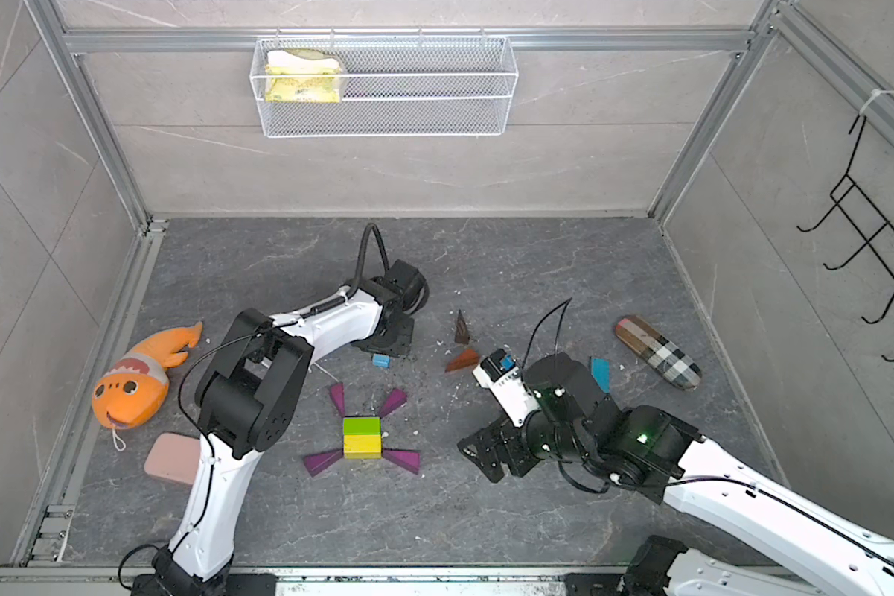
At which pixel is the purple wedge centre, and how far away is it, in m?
(411, 460), 0.865 m
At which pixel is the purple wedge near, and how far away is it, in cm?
(316, 463), 85.8 cm
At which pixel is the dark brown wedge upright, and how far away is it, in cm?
(462, 335), 100.4 cm
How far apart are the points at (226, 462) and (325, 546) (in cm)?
31.3
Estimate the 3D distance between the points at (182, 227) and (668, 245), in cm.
110.8
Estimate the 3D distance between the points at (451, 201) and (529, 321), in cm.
34.2
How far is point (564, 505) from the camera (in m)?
0.837
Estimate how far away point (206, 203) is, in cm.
124.6
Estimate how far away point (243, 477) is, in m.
0.615
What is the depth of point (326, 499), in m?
0.844
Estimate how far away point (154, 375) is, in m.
0.894
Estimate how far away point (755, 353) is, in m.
0.975
